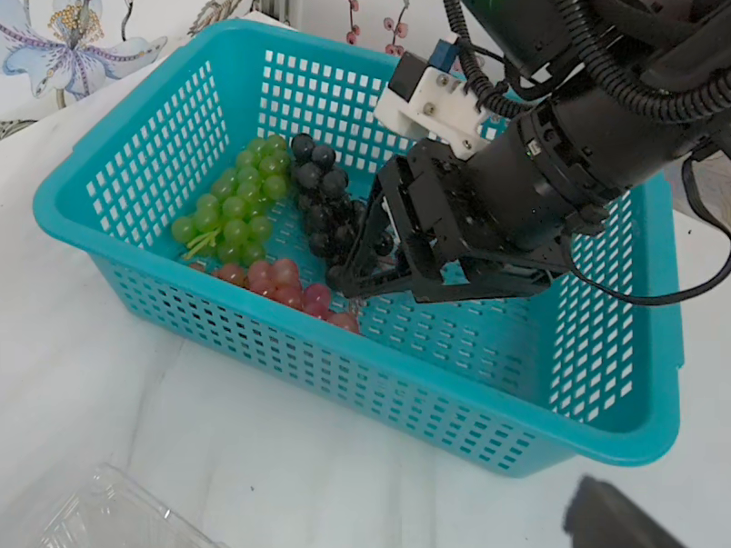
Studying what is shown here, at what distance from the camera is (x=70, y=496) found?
34.2cm

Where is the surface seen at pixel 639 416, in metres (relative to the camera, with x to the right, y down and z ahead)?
(0.120, 0.057, 0.309)

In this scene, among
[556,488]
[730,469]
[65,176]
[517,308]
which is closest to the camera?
[65,176]

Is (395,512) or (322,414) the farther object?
(322,414)

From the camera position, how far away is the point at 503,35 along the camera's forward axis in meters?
0.268

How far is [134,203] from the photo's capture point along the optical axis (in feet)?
1.332

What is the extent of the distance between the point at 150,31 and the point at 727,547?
2.004 ft

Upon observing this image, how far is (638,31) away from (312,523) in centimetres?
27.7

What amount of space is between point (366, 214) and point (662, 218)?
18.3 cm

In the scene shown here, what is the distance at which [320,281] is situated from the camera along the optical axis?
1.489 ft

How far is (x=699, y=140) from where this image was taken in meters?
0.245

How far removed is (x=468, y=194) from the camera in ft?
1.031

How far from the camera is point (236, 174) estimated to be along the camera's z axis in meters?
0.483

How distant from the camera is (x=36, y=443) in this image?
355mm

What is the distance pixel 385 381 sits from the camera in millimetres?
340

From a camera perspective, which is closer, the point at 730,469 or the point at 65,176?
the point at 65,176

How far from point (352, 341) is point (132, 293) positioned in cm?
15.8

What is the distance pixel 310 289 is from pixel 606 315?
177 millimetres

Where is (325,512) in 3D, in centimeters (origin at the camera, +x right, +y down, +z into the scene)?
(-2.5, 12.0, 36.2)

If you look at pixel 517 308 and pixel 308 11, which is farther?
pixel 308 11

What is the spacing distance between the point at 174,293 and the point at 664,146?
0.836ft

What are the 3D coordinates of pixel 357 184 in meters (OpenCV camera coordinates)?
(-0.009, -0.074, 0.527)

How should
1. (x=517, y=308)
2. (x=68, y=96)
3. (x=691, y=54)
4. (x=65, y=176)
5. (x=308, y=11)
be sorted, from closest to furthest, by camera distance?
(x=691, y=54)
(x=65, y=176)
(x=517, y=308)
(x=68, y=96)
(x=308, y=11)
